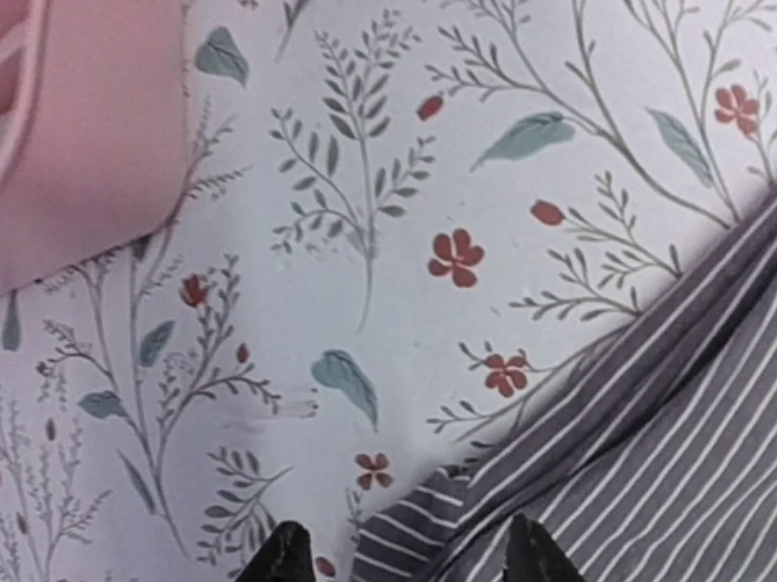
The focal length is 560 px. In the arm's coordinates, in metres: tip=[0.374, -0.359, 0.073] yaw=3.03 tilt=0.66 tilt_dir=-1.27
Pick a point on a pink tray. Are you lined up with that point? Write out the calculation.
Pink tray: at (87, 172)
Spot straight below the gripper: (468, 481)
Offset right in the image ~ -0.099 m
Offset up in the image ~ 0.084 m
Image right, in the arm's axes = (cos(yaw), sin(yaw)) = (cos(3.03), sin(3.03)) = (-0.994, 0.111)
Image up, in the arm's axes = (-sin(yaw), cos(yaw)) = (-0.111, -0.994)
Move = offset right * image right + offset up * image up = -0.099 * (-0.994, 0.111) + 0.084 * (-0.111, -0.994) = (0.089, -0.094) m
New position = tip + move = (0.374, -0.359) + (0.089, -0.094) = (0.463, -0.453) m
Distance to move = sqrt(0.089**2 + (-0.094)**2) = 0.129 m
Lined up (within 0.02 m)? 0.129 >= 0.02, so no
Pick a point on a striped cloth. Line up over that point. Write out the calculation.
Striped cloth: at (704, 466)
Spot straight below the gripper: (468, 481)
Offset right in the image ~ 0.062 m
Offset up in the image ~ 0.004 m
Image right, in the arm's axes = (cos(yaw), sin(yaw)) = (cos(3.03), sin(3.03)) = (-0.994, 0.111)
Image up, in the arm's axes = (-sin(yaw), cos(yaw)) = (-0.111, -0.994)
Move = offset right * image right + offset up * image up = 0.062 * (-0.994, 0.111) + 0.004 * (-0.111, -0.994) = (-0.062, 0.003) m
New position = tip + move = (0.374, -0.359) + (-0.062, 0.003) = (0.312, -0.356) m
Distance to move = sqrt((-0.062)**2 + 0.003**2) = 0.062 m
Lined up before the move (within 0.02 m)? 0.062 >= 0.02, so no
